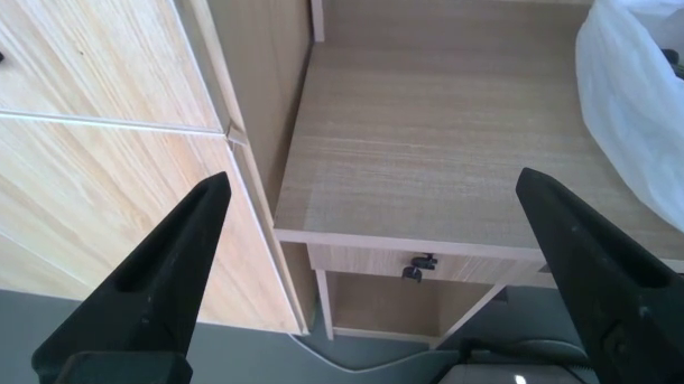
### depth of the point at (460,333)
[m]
That's 1.034 metres.

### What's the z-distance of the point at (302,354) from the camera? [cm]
Roughly 98.9 centimetres.

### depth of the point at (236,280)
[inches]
25.3 inches or so.

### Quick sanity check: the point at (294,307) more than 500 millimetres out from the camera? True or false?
True.

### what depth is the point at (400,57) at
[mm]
Roughly 561 millimetres from the viewpoint.

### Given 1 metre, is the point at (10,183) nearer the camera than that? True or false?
True.

